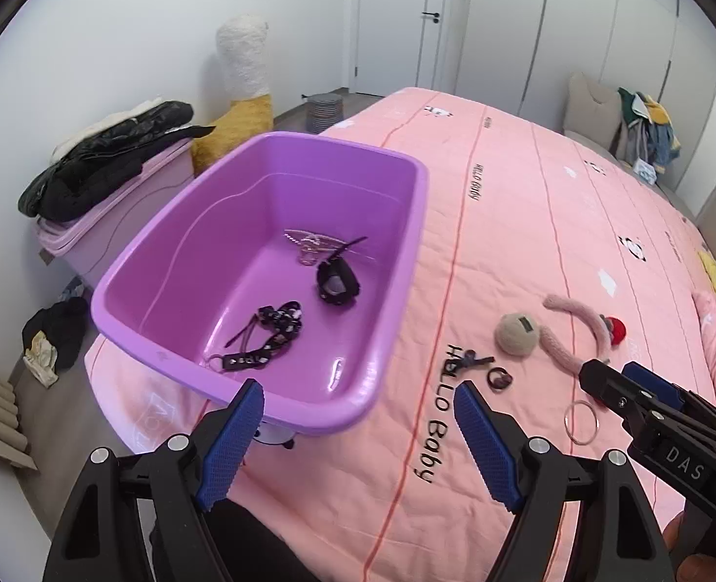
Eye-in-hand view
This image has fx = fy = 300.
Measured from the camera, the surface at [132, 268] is 219mm away.
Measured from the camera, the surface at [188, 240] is 297mm away.
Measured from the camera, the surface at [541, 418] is 336mm away.
